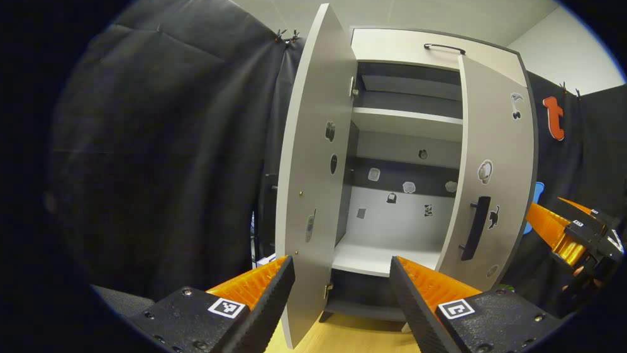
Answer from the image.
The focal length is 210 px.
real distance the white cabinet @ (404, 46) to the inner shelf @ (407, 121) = 24.8 centimeters
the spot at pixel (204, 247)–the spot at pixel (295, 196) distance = 62.6 centimeters
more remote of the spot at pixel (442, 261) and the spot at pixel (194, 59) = The spot at pixel (194, 59)
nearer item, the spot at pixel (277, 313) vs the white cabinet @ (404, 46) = The spot at pixel (277, 313)
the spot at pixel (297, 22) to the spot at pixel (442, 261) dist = 148.5 centimeters
